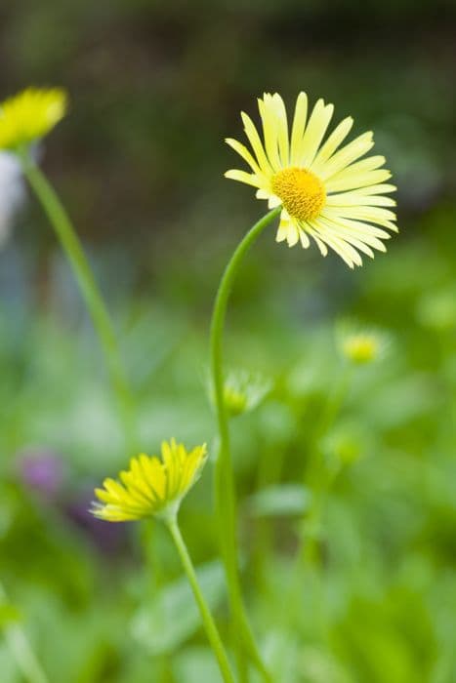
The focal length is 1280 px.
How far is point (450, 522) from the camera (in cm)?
65.9
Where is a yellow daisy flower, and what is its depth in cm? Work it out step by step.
Pixel: (318, 179)
Opposite edges: (242, 112), (385, 249)
Apparent span = sqrt((385 - 242)**2 + (249 - 112)**2) = 198 px
Physical span ~ 5.1 cm
Depth = focal length * physical span / apparent span = 1280 * 5.1 / 198 = 33.0 cm
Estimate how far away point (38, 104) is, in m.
0.468
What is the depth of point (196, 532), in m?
0.672
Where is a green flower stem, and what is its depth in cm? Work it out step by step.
Pixel: (87, 288)
Opposite edges: (28, 153), (134, 449)
Apparent span = sqrt((134 - 28)**2 + (449 - 153)**2) = 314 px
Physical span ~ 12.0 cm
Depth = focal length * physical span / apparent span = 1280 * 12.0 / 314 = 48.9 cm
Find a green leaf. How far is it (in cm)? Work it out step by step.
Pixel: (177, 611)
Opposite edges: (141, 643), (223, 570)
Apparent span = sqrt((223 - 141)**2 + (643 - 570)**2) = 110 px
Physical span ~ 3.9 cm
Depth = focal length * physical span / apparent span = 1280 * 3.9 / 110 = 45.4 cm
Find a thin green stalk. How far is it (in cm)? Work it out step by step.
Pixel: (227, 457)
Opposite edges: (238, 656), (246, 234)
Apparent span = sqrt((246 - 238)**2 + (656 - 234)**2) = 422 px
Physical span ~ 11.8 cm
Depth = focal length * physical span / apparent span = 1280 * 11.8 / 422 = 35.8 cm
